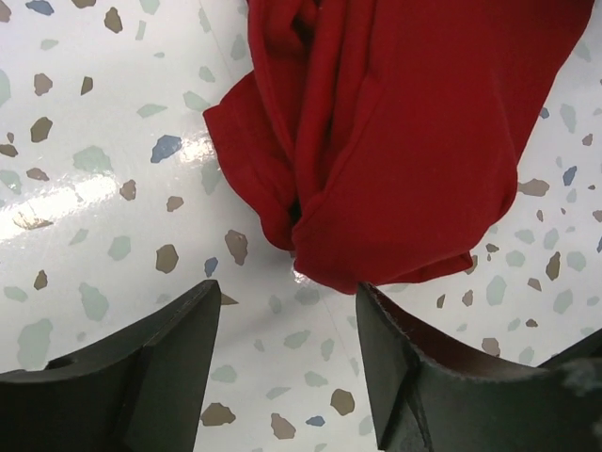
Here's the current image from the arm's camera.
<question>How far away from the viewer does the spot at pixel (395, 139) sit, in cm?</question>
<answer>Roughly 14.5 cm</answer>
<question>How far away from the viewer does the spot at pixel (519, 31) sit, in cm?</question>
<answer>Roughly 20.9 cm</answer>
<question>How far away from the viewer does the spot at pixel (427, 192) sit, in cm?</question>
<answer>Roughly 15.5 cm</answer>
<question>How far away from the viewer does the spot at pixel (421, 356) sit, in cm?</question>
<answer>Roughly 7.5 cm</answer>
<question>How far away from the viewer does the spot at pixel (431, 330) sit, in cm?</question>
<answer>Roughly 9.3 cm</answer>
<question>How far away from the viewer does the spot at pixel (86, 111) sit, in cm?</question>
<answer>Roughly 18.9 cm</answer>
